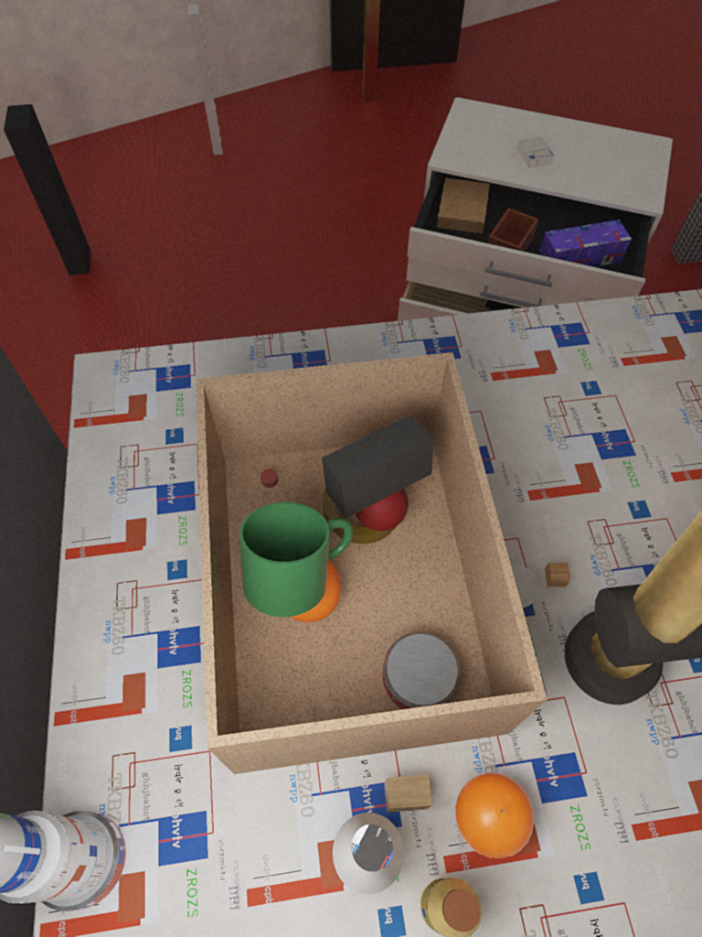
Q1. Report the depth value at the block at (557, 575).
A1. around 83.7 cm

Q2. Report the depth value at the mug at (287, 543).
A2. around 77.5 cm

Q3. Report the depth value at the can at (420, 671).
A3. around 76.3 cm

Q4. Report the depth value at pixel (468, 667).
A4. around 80.0 cm

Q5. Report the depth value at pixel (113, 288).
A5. around 223.9 cm

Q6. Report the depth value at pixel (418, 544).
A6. around 87.7 cm

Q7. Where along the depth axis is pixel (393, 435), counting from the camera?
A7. around 78.4 cm

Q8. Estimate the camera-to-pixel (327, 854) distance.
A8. around 70.6 cm

